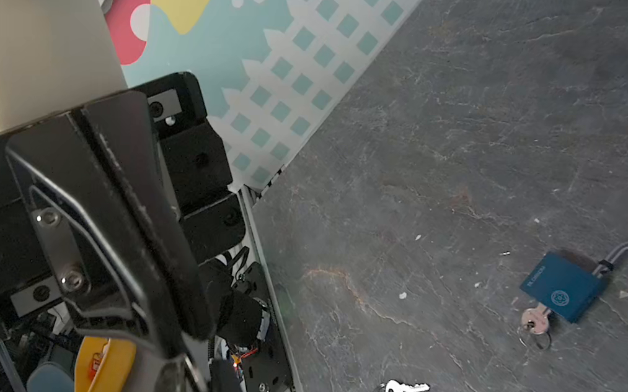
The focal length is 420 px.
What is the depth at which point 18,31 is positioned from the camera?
0.354ft

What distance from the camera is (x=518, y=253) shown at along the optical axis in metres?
0.411

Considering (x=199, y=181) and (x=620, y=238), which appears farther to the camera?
(x=620, y=238)

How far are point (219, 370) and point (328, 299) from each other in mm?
455

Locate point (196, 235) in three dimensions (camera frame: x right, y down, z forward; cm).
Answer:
(-4.5, 1.4, 15.4)

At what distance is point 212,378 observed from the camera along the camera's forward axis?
0.087 m

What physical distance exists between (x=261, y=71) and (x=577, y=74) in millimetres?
446

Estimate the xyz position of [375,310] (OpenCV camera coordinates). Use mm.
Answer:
(56, 110, 483)

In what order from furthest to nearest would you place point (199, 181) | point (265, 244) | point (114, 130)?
point (265, 244) → point (199, 181) → point (114, 130)

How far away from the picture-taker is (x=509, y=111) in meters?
0.480

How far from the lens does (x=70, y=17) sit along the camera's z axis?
11.7 centimetres

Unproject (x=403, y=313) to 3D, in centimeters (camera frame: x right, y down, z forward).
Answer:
(7.8, 10.5, 45.8)

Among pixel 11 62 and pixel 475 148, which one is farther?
pixel 475 148

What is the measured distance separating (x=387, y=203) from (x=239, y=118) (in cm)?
34.9

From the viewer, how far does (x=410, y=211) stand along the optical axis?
0.509 metres

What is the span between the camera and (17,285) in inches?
4.89

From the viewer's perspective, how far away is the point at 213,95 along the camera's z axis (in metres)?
0.730

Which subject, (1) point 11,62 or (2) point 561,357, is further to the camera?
(2) point 561,357

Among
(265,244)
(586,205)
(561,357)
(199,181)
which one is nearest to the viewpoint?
(199,181)

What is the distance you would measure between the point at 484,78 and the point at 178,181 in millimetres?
448

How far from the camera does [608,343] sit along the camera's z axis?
345 millimetres

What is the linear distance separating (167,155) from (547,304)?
1.023 ft

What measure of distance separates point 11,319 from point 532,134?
1.474 feet
